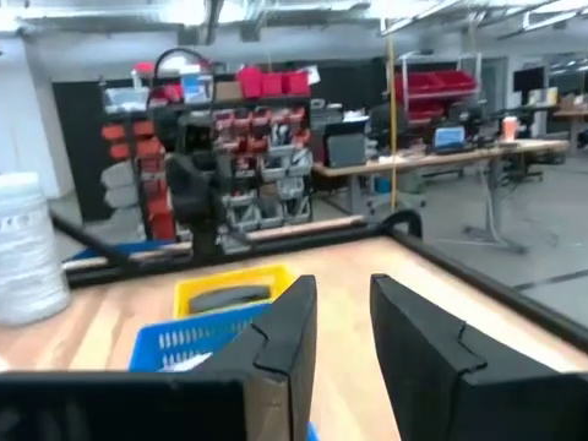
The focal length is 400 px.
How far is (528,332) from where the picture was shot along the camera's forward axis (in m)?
0.441

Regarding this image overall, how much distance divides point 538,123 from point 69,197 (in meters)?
6.312

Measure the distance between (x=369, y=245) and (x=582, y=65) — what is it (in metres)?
6.196

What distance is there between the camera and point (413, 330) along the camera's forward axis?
0.240ft

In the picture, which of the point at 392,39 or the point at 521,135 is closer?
the point at 521,135

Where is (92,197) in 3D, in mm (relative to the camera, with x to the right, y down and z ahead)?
(-2194, -247, 4352)

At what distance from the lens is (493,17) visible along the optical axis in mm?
5204

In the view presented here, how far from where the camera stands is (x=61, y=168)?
477.1 centimetres

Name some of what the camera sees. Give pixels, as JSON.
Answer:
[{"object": "large clear whitish cup", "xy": [7, 245]}]

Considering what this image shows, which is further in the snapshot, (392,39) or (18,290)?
(392,39)

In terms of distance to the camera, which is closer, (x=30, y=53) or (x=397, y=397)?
(x=397, y=397)

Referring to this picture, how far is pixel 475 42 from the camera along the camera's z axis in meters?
5.263

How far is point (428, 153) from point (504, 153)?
491 millimetres

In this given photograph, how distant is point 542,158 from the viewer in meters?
2.846

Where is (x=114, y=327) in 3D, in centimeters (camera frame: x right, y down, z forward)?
(-24.9, 14.9, 55.3)

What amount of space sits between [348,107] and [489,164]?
2.592m

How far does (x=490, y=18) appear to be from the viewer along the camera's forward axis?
5207mm

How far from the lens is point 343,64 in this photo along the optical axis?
507.0 centimetres
